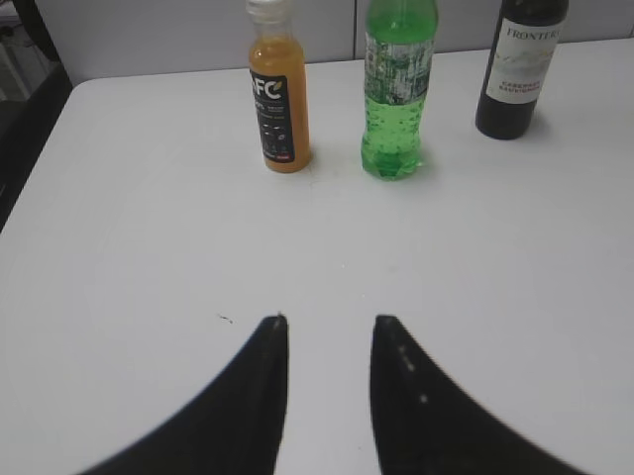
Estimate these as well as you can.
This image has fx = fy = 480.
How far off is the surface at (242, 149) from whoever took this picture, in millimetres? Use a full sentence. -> The surface at (242, 149) is at a depth of 570 mm.
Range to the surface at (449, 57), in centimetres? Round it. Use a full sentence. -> The surface at (449, 57) is at a depth of 71 cm.
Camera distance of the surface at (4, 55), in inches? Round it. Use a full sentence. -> Looking through the camera, the surface at (4, 55) is about 52 in away.
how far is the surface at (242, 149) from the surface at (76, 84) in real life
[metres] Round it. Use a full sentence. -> In the real scene, the surface at (76, 84) and the surface at (242, 149) are separated by 0.31 m, point to point.
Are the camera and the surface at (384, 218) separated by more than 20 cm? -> yes
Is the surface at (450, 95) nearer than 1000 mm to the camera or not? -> yes
